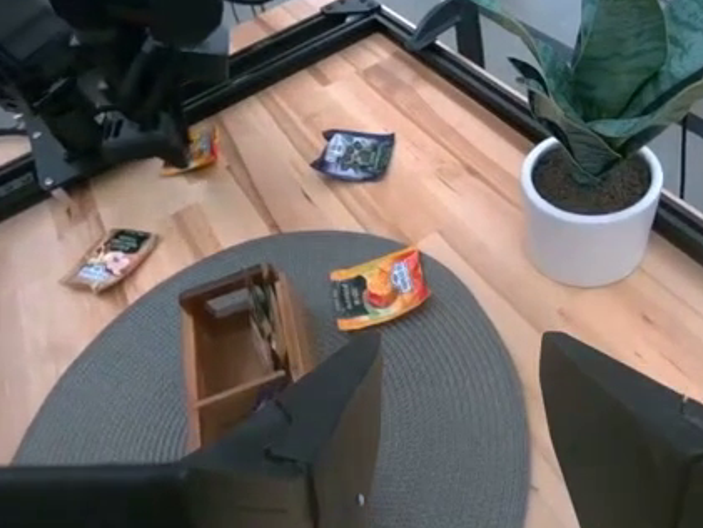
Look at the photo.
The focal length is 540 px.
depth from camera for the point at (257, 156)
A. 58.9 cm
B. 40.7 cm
A.
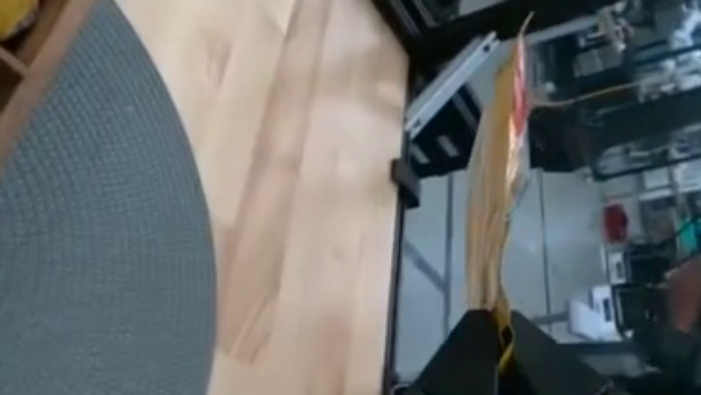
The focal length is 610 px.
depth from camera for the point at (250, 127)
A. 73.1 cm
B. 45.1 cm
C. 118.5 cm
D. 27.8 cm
B.
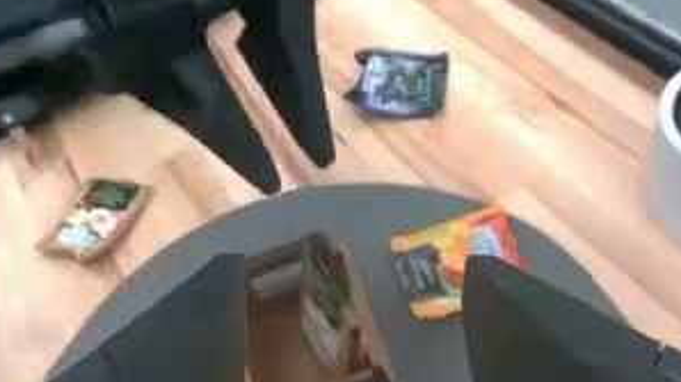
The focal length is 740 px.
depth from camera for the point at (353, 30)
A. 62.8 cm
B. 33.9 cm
A.
